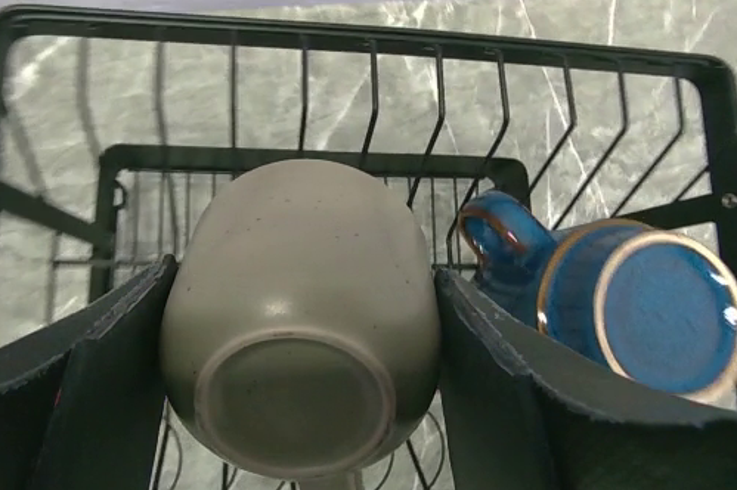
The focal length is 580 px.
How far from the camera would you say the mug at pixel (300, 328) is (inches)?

approx. 4 in

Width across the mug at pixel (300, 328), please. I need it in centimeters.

approx. 6 cm

